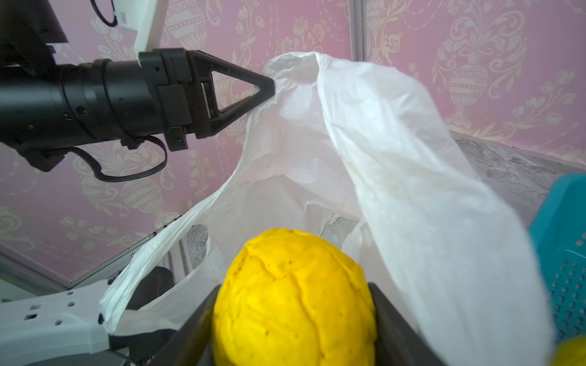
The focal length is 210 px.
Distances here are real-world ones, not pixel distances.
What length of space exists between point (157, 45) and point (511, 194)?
1.909 ft

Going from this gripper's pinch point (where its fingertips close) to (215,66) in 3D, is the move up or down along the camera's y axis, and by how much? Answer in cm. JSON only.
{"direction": "up", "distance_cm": 13.9}

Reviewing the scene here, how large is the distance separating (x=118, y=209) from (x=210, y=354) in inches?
23.15

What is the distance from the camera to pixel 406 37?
0.571 m

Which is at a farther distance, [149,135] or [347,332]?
[149,135]

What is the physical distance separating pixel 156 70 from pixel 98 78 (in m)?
0.049

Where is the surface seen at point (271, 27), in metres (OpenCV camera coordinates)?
(-0.060, -0.364, 0.530)

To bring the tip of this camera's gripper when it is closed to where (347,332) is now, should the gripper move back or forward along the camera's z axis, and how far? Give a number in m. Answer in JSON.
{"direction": "back", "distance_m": 0.031}

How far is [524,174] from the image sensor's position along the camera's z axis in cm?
41.5

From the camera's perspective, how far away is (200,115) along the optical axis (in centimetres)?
17.7

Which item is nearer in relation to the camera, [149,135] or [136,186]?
[149,135]

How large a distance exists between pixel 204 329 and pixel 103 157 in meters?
0.551

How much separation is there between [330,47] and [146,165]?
0.609 meters

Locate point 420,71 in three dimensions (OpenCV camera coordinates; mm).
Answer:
(357, -284, 583)

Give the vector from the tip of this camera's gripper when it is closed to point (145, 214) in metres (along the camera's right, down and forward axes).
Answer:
(-0.392, 0.038, 0.448)

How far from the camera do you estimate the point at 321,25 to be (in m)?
0.601

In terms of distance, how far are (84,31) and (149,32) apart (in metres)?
0.392

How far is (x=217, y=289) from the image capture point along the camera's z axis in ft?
0.291

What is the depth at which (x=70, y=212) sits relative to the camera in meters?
0.455

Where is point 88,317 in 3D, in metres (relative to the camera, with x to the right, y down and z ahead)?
(-0.236, 0.149, 0.234)

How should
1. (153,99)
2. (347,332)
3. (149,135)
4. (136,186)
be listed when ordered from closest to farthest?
1. (347,332)
2. (153,99)
3. (149,135)
4. (136,186)

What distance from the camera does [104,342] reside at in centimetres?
24.4

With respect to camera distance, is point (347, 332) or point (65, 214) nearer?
point (347, 332)

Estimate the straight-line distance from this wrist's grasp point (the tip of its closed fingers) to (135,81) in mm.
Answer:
180

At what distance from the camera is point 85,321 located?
0.231 meters

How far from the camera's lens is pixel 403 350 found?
6.2 cm

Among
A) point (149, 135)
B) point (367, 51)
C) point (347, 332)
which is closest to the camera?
point (347, 332)
